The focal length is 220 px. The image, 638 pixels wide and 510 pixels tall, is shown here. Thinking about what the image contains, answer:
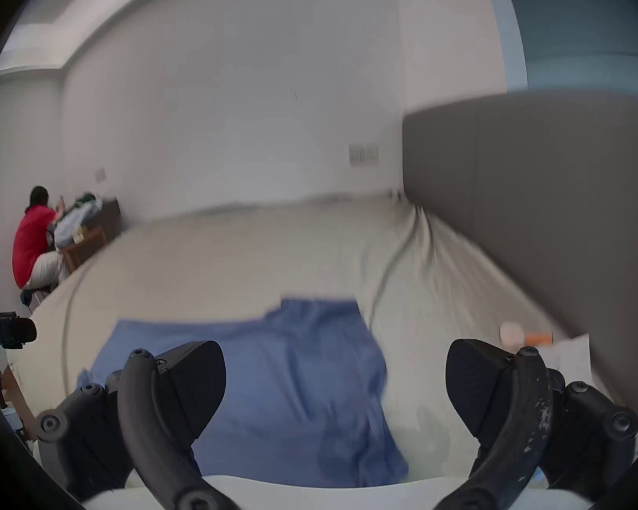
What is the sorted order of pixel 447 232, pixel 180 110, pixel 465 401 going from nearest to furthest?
pixel 465 401
pixel 447 232
pixel 180 110

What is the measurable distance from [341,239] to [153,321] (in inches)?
26.19

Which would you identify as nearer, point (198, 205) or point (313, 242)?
point (313, 242)

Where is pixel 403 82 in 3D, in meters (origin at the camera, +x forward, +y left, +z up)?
(0.986, -0.491, 1.038)

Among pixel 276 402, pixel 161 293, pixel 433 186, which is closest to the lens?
pixel 276 402

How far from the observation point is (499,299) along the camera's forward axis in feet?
1.351

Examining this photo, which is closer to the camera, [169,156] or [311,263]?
[311,263]

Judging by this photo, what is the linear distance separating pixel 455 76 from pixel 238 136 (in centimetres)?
120.0

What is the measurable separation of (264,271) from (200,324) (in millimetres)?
251

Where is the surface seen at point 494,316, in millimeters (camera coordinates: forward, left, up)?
(372, -381, -146)

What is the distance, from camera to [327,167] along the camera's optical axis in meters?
1.268

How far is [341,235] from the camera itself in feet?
2.728

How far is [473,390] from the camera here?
6.0 cm

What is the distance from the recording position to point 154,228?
1196 mm

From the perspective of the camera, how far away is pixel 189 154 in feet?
3.970

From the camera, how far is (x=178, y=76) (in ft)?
3.085

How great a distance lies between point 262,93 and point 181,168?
73.3 centimetres

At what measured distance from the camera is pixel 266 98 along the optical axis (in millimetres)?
1062

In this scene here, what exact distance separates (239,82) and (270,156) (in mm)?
524

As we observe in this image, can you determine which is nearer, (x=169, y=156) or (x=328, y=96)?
(x=328, y=96)

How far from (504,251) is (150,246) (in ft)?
4.755

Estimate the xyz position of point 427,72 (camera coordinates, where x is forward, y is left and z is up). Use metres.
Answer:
(0.735, -0.515, 0.888)

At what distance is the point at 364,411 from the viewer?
271 millimetres
